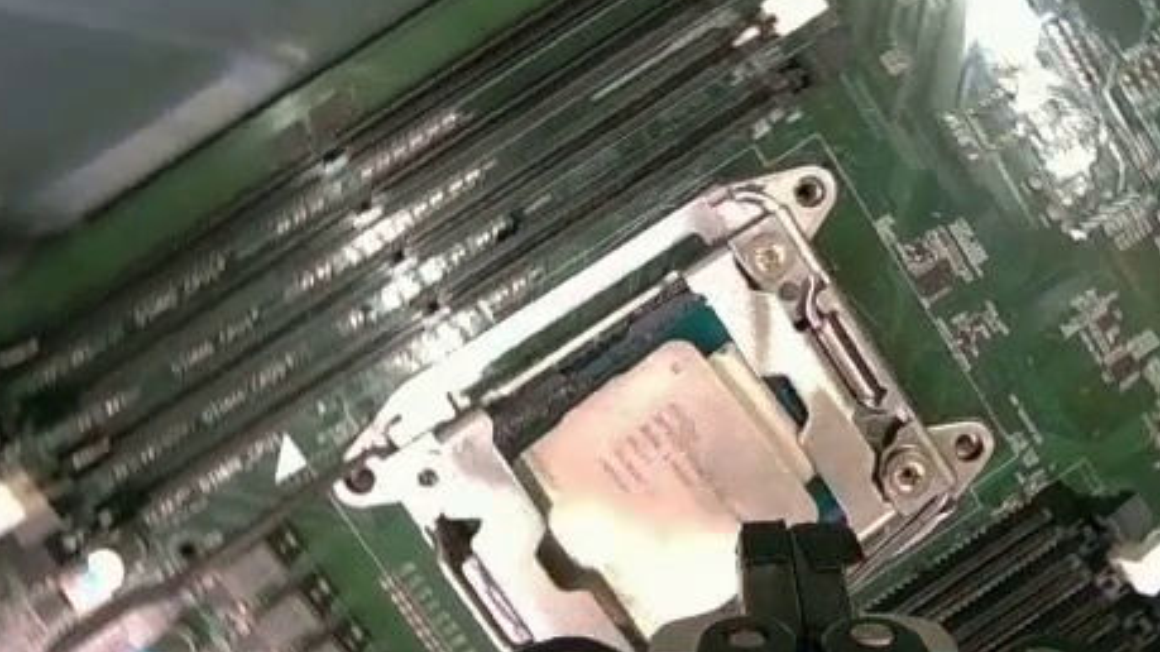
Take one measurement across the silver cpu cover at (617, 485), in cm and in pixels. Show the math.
Physical size ≈ 8.2 cm
Edge pixels: (456, 585), (863, 334)
Apparent size = sqrt((863 - 456)^2 + (585 - 334)^2) = 478 px
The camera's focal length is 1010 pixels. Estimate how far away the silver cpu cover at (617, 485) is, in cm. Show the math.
Depth = focal length * physical size / apparent size = 1010 * 8.2 / 478 = 17.3 cm
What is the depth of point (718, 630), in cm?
11.3
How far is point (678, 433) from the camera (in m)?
0.172
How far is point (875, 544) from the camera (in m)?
0.180
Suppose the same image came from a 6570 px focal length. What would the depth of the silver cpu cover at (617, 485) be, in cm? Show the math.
Depth = focal length * physical size / apparent size = 6570 * 8.2 / 478 = 112.7 cm
